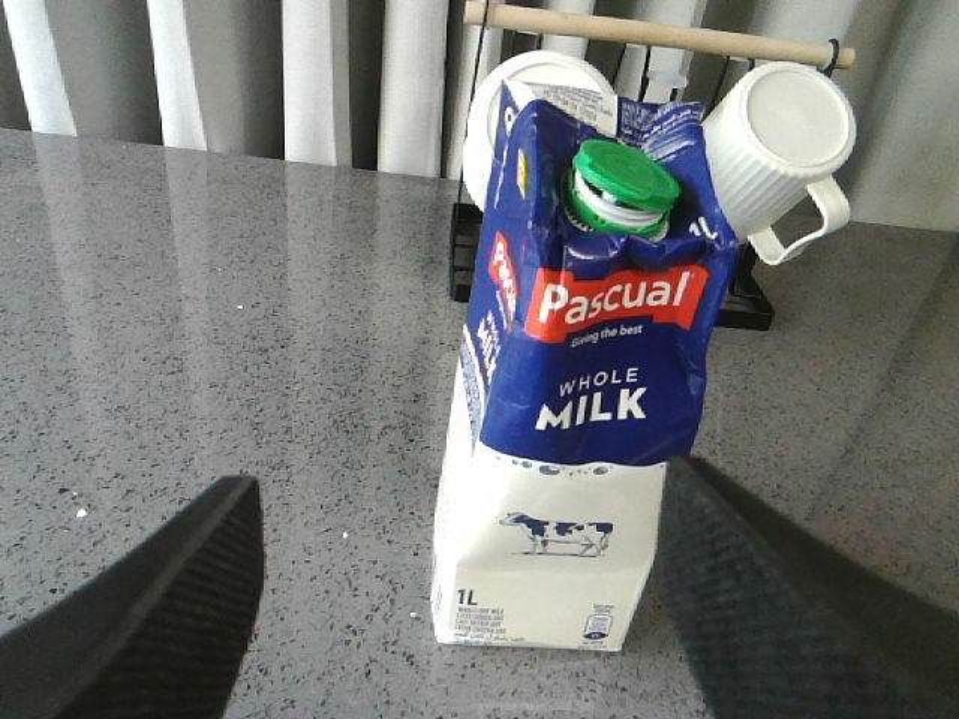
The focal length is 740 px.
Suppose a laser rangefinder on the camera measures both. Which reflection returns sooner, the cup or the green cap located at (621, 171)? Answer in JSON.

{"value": "the green cap"}

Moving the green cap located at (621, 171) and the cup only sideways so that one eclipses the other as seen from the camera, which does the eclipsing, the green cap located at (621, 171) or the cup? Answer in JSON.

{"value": "the green cap"}

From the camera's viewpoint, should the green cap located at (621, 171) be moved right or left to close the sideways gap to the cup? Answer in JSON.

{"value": "right"}

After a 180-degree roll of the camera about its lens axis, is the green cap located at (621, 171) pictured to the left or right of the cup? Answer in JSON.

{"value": "right"}

